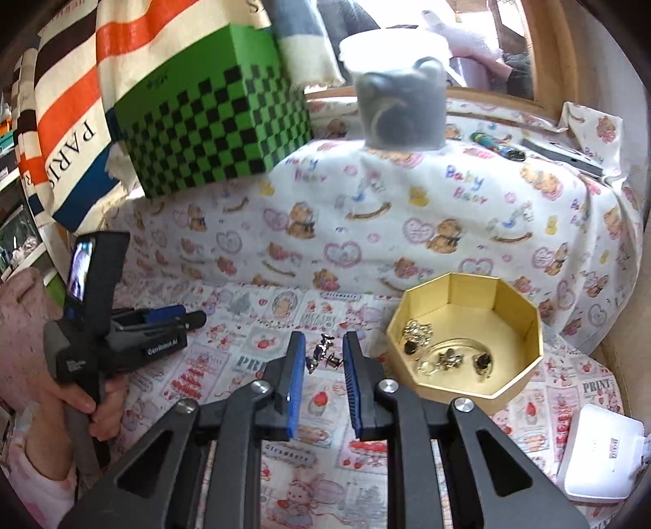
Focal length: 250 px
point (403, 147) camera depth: 174 millimeters.
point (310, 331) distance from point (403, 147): 181 millimeters.
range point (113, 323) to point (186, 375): 95 millimeters.
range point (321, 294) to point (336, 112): 210 millimeters.
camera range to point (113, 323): 130 millimeters.
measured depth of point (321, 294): 265 millimeters.
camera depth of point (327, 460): 133 millimeters.
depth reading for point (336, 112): 245 millimeters.
